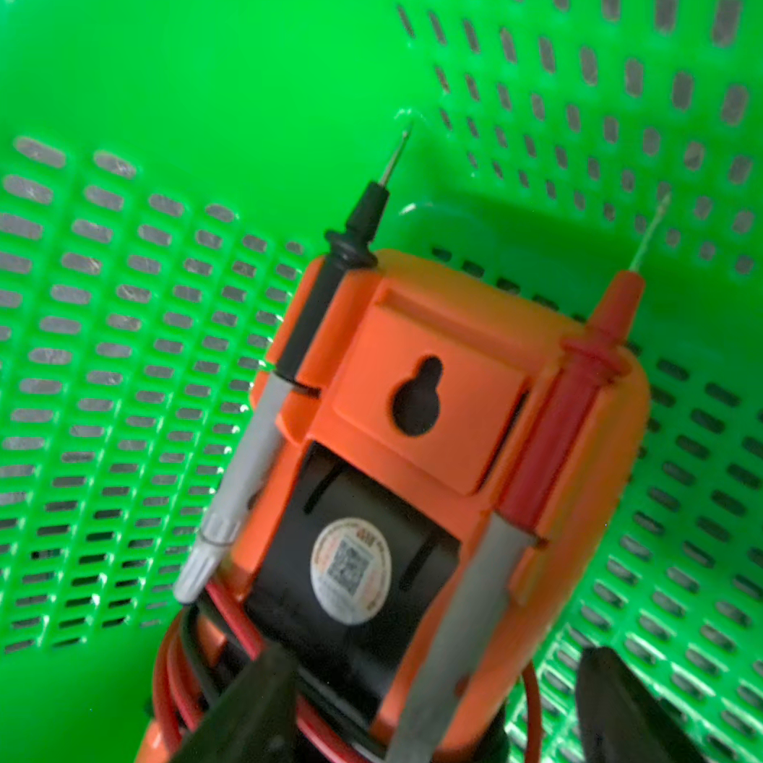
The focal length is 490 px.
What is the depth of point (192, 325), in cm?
13.3
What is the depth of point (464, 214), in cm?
13.1
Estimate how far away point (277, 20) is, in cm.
8.8
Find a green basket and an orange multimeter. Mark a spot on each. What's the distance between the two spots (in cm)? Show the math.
Green basket: at (152, 144), depth ≈ 10.2 cm
Orange multimeter: at (436, 404), depth ≈ 9.8 cm
Gap in the image plane ≈ 7.8 cm
Depth gap = 10.2 - 9.8 = 0.4 cm
Distance = sqrt(gap in the image plane^2 + depth gap^2) = sqrt(7.8^2 + 0.4^2) = 7.8 cm
